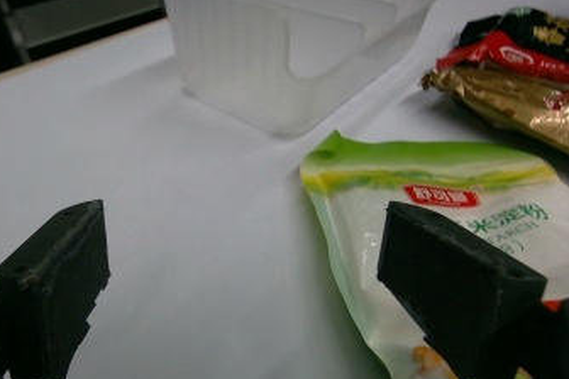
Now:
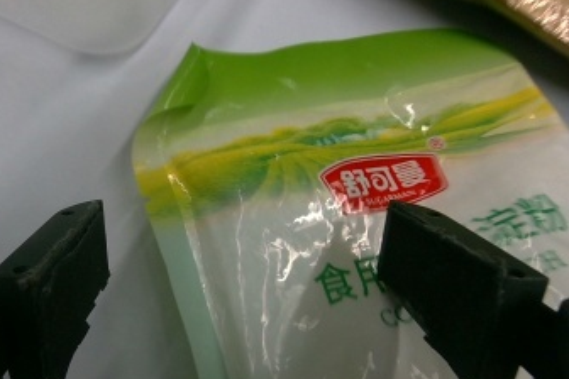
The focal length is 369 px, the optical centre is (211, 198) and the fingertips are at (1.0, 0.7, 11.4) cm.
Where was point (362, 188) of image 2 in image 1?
[426, 196]
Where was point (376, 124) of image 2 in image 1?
[439, 175]
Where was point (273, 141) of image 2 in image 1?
[375, 172]
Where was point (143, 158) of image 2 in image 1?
[305, 172]
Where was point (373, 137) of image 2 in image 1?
[436, 180]
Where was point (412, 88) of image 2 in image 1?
[466, 164]
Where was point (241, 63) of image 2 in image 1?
[361, 142]
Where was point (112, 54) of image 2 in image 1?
[290, 134]
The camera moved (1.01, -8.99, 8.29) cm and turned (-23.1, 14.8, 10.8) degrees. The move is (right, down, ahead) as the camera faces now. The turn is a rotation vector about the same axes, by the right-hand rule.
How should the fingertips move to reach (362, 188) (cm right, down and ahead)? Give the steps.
In image 1: (426, 196)
Lens distortion: small
Without the rotation = (426, 196) rotated by (23.1, -14.8, -10.8) degrees = (309, 14)
Disparity in y = 14 - 188 = -174 px
Pixels from centre = 14 - 198 = -184 px
Depth = (focal length * move down - pixels from centre * move ahead) / disparity = (369 * (-8.99) - (-184) * 8.29) / (-174) = (-3317.31 - (-1525.36)) / (-174) = -1791.95 / (-174) = 10.3 cm
Right of the camera = (x - centre x) * depth / focal length = (362 - 211) * 10.3 / 369 = 4.2 cm
Down from the camera = (y - centre y) * depth / focal length = (188 - 198) * 10.3 / 369 = -0.3 cm
From the fingertips = (right, down, depth) - fingertips = (4.2, -0.3, 10.3) - (1.0, 0.7, 11.4) = (3.2, -1.0, -1.1) cm
Would the fingertips close on that exact spot? maybe
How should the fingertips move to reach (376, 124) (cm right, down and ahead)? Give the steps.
In image 1: (439, 175)
Lens distortion: small
Without the rotation = (439, 175) rotated by (23.1, -14.8, -10.8) degrees = (321, -11)
Disparity in y = -11 - 124 = -135 px
Pixels from centre = -11 - 198 = -209 px
Depth = (focal length * move down - pixels from centre * move ahead) / disparity = (369 * (-8.99) - (-209) * 8.29) / (-135) = (-3317.31 - (-1732.61)) / (-135) = -1584.7 / (-135) = 11.7 cm
Right of the camera = (x - centre x) * depth / focal length = (376 - 211) * 11.7 / 369 = 5.2 cm
Down from the camera = (y - centre y) * depth / focal length = (124 - 198) * 11.7 / 369 = -2.3 cm
From the fingertips = (right, down, depth) - fingertips = (5.2, -2.3, 11.7) - (1.0, 0.7, 11.4) = (4.2, -3.0, 0.3) cm
Would the fingertips close on that exact spot? no
